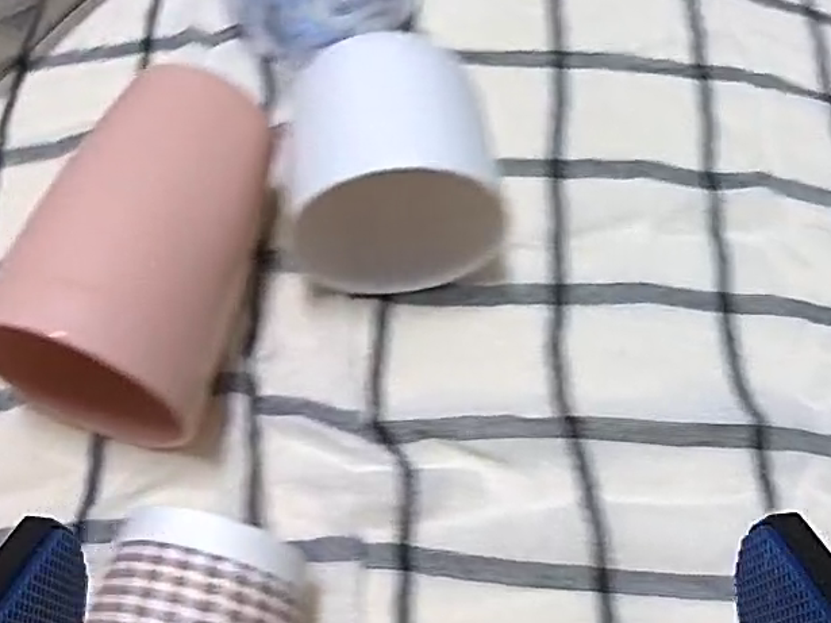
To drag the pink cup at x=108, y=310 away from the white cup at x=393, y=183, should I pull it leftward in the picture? Yes
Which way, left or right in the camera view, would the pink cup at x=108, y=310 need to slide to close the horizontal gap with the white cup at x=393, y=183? Right
